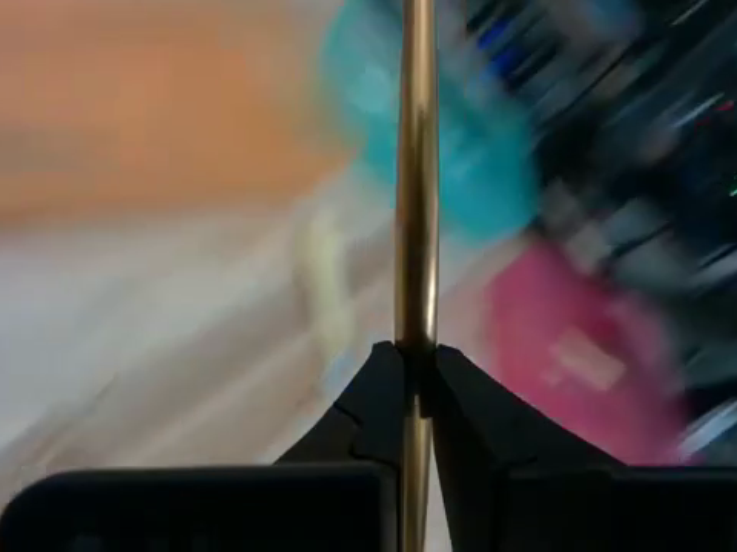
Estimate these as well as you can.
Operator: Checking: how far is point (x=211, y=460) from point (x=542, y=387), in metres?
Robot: Approx. 0.367m.
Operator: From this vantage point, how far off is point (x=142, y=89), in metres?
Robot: Approx. 0.348m.
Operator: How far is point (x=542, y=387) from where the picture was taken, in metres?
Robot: Approx. 0.519m.
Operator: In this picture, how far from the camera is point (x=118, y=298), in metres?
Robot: Approx. 0.276m.
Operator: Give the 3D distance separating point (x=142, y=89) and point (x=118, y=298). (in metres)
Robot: Approx. 0.161m.
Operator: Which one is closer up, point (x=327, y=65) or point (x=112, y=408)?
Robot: Point (x=112, y=408).
